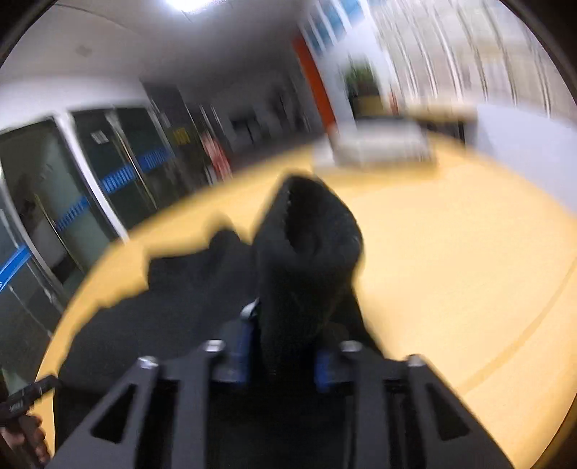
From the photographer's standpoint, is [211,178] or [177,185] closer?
[177,185]

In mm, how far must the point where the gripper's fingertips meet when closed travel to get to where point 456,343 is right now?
161

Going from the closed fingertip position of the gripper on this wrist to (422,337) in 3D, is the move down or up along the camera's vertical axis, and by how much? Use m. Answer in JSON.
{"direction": "down", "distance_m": 0.044}

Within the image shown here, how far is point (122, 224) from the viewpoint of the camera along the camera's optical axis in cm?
200.0

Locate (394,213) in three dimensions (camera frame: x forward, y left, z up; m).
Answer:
(0.309, -0.179, 0.052)

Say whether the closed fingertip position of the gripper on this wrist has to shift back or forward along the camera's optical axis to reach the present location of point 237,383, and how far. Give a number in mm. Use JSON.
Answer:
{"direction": "back", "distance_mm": 64}

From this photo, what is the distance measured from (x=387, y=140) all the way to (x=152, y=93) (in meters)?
5.009

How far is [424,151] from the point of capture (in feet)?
1.310

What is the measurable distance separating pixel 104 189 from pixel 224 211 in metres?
2.319

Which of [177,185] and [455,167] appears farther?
[177,185]

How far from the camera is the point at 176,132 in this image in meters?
3.953

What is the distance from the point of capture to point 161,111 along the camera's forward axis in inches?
138.71

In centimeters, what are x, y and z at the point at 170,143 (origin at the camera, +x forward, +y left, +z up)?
(371.1, 217.8, 206.4)

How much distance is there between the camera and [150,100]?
3.178m

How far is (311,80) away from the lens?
12.850ft

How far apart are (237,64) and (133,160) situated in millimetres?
4215

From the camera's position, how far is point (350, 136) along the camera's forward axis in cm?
52.3

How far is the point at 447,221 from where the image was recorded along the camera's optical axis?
247 mm

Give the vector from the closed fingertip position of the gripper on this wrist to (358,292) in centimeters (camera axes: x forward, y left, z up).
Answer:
(9.6, -8.4, -1.2)

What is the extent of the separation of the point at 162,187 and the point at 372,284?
146.55 inches

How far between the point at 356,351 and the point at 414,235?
24.0cm

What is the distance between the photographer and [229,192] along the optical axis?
70.0cm

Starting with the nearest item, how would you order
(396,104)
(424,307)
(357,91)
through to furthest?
(424,307), (396,104), (357,91)

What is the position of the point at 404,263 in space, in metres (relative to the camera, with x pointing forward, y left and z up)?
(0.228, -0.146, -0.020)

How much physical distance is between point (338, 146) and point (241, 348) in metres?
0.519

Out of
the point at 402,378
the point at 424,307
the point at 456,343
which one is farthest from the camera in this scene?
the point at 424,307

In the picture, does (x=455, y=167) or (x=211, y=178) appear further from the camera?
(x=211, y=178)
